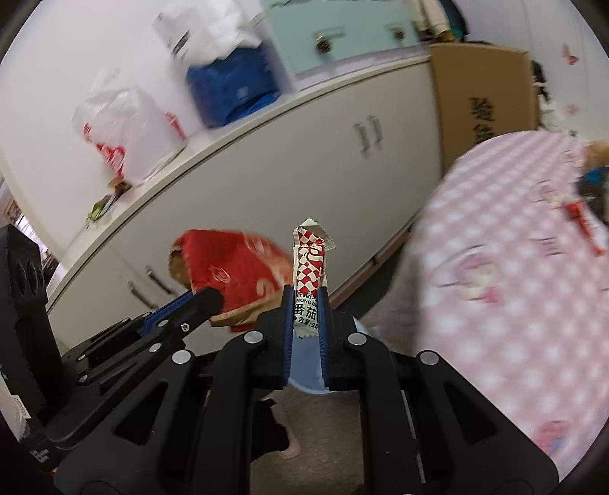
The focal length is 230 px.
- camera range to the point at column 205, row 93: 54.5 cm.
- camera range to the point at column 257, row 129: 49.4 cm.
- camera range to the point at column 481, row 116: 66.7 cm.
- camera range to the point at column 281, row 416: 66.0 cm.
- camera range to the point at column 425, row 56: 69.3 cm.
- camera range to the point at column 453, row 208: 18.6 cm.
